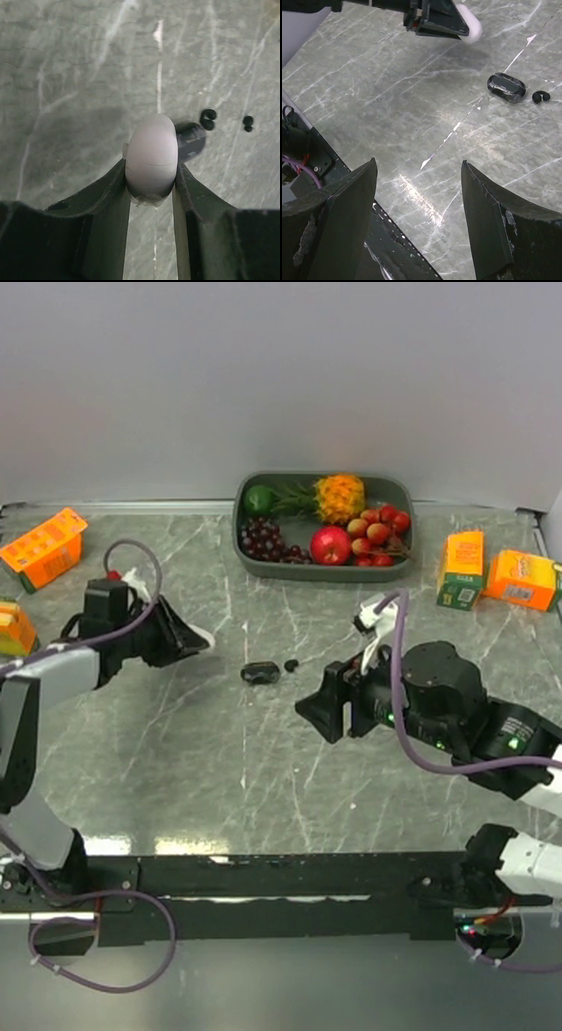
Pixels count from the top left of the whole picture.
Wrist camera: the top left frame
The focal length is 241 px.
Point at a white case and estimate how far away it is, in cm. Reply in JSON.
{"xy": [152, 151], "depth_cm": 10.4}
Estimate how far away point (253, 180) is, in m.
0.468
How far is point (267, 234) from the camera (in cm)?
3.2
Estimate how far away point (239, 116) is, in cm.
36.8
